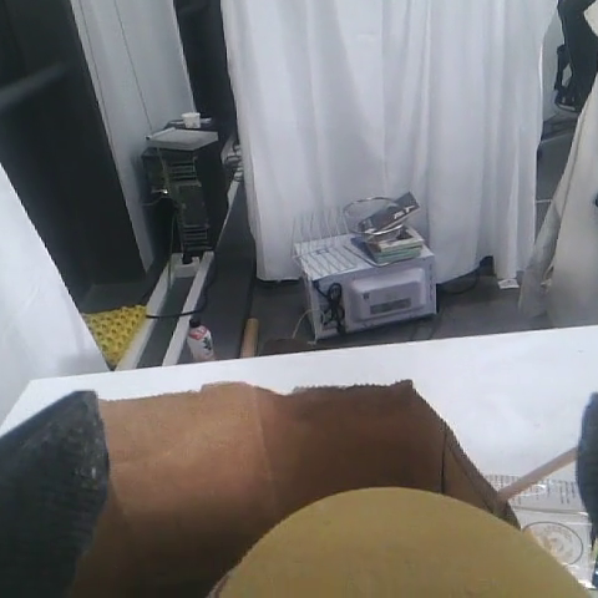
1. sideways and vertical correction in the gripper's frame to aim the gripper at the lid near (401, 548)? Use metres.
right by 0.013 m, then down by 0.038 m
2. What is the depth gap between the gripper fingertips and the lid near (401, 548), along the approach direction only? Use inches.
about 0.4 in
